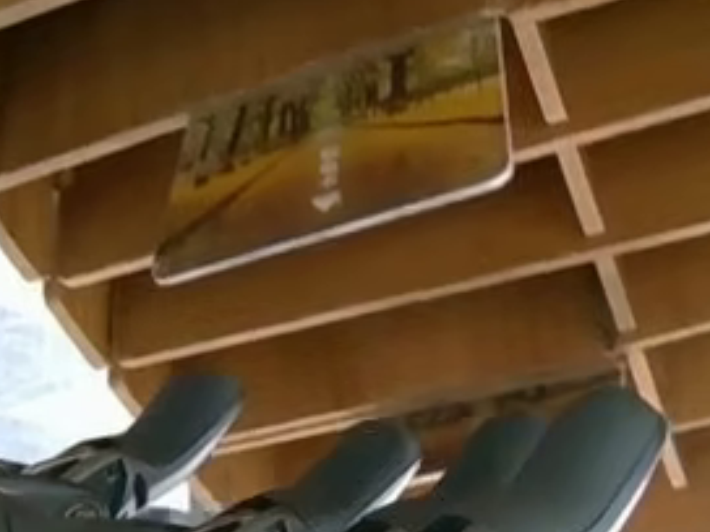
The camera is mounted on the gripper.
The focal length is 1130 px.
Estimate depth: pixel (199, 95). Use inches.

7.3 in

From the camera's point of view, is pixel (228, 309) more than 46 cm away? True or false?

False

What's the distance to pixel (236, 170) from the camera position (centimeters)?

17.0 cm

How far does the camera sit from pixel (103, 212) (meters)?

0.215 m

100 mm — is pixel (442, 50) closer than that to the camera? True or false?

False

